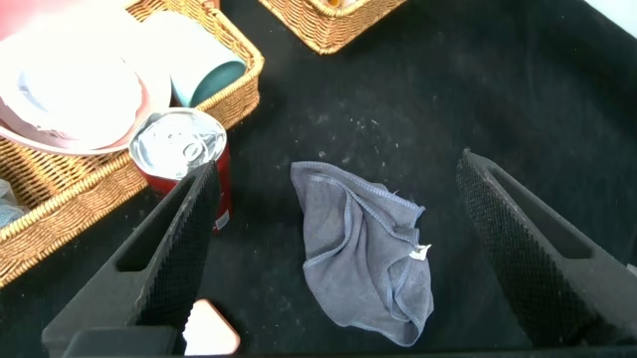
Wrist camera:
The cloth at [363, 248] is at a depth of 12 in.
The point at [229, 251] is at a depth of 13 in.
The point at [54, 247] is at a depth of 11 in.
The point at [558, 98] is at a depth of 20 in.
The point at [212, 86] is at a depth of 13 in.
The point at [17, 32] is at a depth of 10 in.
